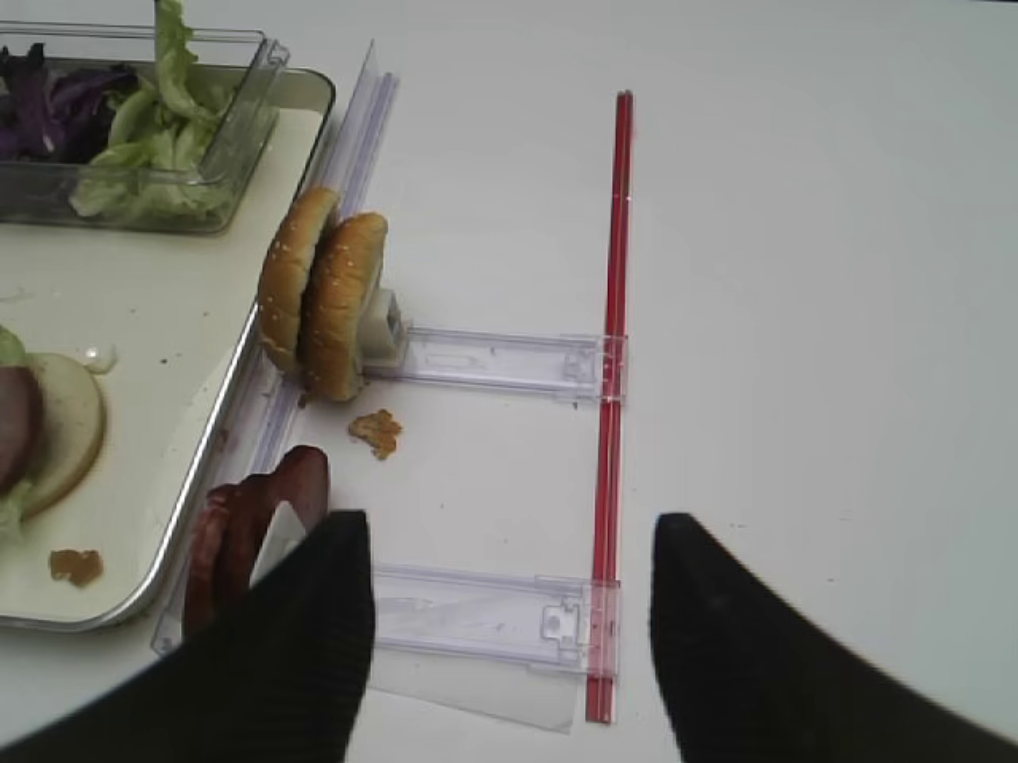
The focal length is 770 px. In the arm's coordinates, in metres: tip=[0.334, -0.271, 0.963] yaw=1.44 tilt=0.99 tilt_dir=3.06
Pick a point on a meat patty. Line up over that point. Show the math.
Meat patty: pixel (23, 412)
Where the gripper would land: below the image
Error right in the image ≈ -0.223 m
Error up in the image ≈ 0.134 m
Image right, in the arm's axes = (cos(yaw), sin(yaw)) = (cos(1.44), sin(1.44)) = (0.130, 0.991)
Image up, in the arm's axes = (-sin(yaw), cos(yaw)) = (-0.991, 0.130)
Move = error right × image right + error up × image up = -0.223 × (0.130, 0.991) + 0.134 × (-0.991, 0.130) = (-0.162, -0.204) m
Goal = tip + move = (0.334, -0.271) + (-0.162, -0.204) = (0.172, -0.475) m
Distance to move = √((-0.162)² + (-0.204)²) = 0.260 m
Lined up already (within 0.02 m)? 0.260 ≥ 0.02, so no
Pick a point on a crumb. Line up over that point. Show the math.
Crumb: pixel (379, 429)
Where the gripper would land: below the image
Error right in the image ≈ -0.078 m
Error up in the image ≈ 0.148 m
Image right, in the arm's axes = (cos(yaw), sin(yaw)) = (cos(1.44), sin(1.44)) = (0.130, 0.991)
Image up, in the arm's axes = (-sin(yaw), cos(yaw)) = (-0.991, 0.130)
Move = error right × image right + error up × image up = -0.078 × (0.130, 0.991) + 0.148 × (-0.991, 0.130) = (-0.157, -0.058) m
Goal = tip + move = (0.334, -0.271) + (-0.157, -0.058) = (0.177, -0.329) m
Distance to move = √((-0.157)² + (-0.058)²) = 0.167 m
Lined up already (within 0.02 m)? 0.167 ≥ 0.02, so no
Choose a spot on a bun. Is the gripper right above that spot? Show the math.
Bun: pixel (291, 250)
Where the gripper would land: below the image
Error right in the image ≈ -0.099 m
Error up in the image ≈ 0.181 m
Image right, in the arm's axes = (cos(yaw), sin(yaw)) = (cos(1.44), sin(1.44)) = (0.130, 0.991)
Image up, in the arm's axes = (-sin(yaw), cos(yaw)) = (-0.991, 0.130)
Move = error right × image right + error up × image up = -0.099 × (0.130, 0.991) + 0.181 × (-0.991, 0.130) = (-0.192, -0.075) m
Goal = tip + move = (0.334, -0.271) + (-0.192, -0.075) = (0.142, -0.346) m
Distance to move = √((-0.192)² + (-0.075)²) = 0.206 m
Lined up (within 0.02 m)? 0.206 ≥ 0.02, so no
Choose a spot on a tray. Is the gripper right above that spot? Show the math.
Tray: pixel (156, 298)
Where the gripper would land: below the image
Error right in the image ≈ -0.208 m
Error up in the image ≈ 0.231 m
Image right, in the arm's axes = (cos(yaw), sin(yaw)) = (cos(1.44), sin(1.44)) = (0.130, 0.991)
Image up, in the arm's axes = (-sin(yaw), cos(yaw)) = (-0.991, 0.130)
Move = error right × image right + error up × image up = -0.208 × (0.130, 0.991) + 0.231 × (-0.991, 0.130) = (-0.256, -0.176) m
Goal = tip + move = (0.334, -0.271) + (-0.256, -0.176) = (0.078, -0.447) m
Distance to move = √((-0.256)² + (-0.176)²) = 0.311 m
Lined up (within 0.02 m)? 0.311 ≥ 0.02, so no
